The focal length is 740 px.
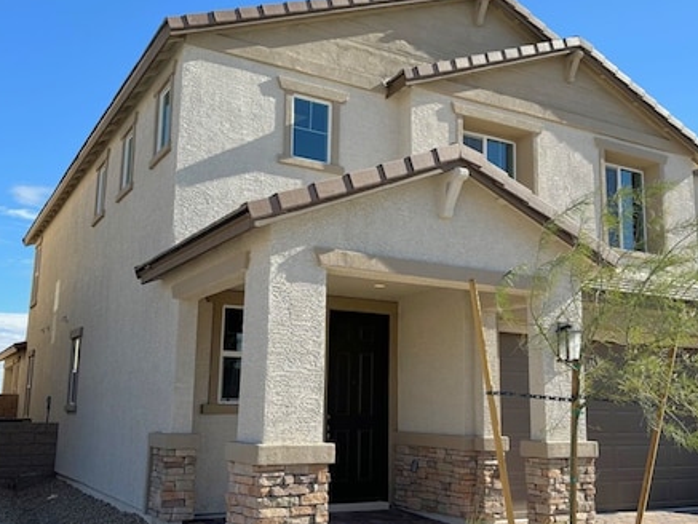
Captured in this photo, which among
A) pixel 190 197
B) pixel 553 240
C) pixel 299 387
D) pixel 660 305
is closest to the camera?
pixel 660 305

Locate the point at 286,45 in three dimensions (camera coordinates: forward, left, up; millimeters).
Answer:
(11573, 972, 3387)

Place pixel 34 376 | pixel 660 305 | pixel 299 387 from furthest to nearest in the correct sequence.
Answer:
pixel 34 376, pixel 299 387, pixel 660 305

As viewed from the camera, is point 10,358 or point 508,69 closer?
point 508,69

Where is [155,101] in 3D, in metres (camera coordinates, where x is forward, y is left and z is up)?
(12.02, 3.13, 2.60)

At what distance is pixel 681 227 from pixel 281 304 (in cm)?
376

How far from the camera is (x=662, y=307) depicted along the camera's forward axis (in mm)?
6130

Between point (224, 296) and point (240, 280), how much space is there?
2.56 m

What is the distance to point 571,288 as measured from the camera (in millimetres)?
8530

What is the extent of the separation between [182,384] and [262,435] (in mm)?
2889

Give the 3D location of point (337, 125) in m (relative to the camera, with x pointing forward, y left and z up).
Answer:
(11.79, 0.18, 2.18)

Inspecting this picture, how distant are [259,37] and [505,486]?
8.03 meters

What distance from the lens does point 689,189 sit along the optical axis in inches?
584

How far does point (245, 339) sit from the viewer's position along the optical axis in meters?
7.67

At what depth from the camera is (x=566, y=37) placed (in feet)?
45.6

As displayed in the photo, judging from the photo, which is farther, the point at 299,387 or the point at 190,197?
the point at 190,197

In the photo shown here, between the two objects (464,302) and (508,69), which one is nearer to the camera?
(464,302)

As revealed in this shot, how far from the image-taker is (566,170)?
1335 cm

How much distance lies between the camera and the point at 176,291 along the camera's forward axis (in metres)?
9.87

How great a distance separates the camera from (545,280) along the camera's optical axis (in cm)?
702

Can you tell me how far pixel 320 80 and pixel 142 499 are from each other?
22.3 feet

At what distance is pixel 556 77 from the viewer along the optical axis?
13.8 m

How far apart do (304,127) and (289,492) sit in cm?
628
